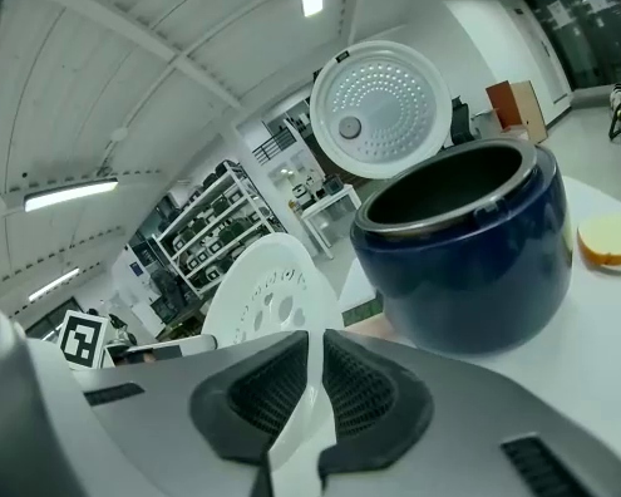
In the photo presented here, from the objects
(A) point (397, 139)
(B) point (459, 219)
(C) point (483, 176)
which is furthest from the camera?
(A) point (397, 139)

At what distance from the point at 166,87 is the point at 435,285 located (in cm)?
274.7

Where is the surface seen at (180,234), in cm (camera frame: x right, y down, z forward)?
(-242.9, -24.1, 314.4)

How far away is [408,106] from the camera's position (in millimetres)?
270

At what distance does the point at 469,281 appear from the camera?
0.121 meters

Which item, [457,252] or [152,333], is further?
[152,333]

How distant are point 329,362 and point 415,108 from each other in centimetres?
40.4

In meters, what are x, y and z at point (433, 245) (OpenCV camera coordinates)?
(0.092, -0.001, 0.127)

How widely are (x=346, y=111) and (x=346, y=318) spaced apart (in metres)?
0.407

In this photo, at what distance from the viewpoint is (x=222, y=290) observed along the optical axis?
0.209 meters

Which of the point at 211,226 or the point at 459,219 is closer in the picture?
the point at 459,219

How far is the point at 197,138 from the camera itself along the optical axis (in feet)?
8.864

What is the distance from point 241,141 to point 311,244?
2066 millimetres

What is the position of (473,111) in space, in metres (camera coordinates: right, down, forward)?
(2.492, -2.071, 1.898)

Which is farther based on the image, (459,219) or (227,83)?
(227,83)

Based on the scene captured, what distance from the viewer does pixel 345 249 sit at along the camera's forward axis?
275.6 centimetres

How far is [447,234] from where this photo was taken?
12.1cm

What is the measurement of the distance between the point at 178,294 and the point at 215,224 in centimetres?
172.9

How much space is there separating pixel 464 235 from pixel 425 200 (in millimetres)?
206

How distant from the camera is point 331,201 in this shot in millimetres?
2409

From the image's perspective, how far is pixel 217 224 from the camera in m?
3.023

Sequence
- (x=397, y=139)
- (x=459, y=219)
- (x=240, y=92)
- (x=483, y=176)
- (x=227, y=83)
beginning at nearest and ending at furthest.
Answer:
1. (x=459, y=219)
2. (x=483, y=176)
3. (x=397, y=139)
4. (x=227, y=83)
5. (x=240, y=92)

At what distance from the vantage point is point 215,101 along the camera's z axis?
216.0 cm
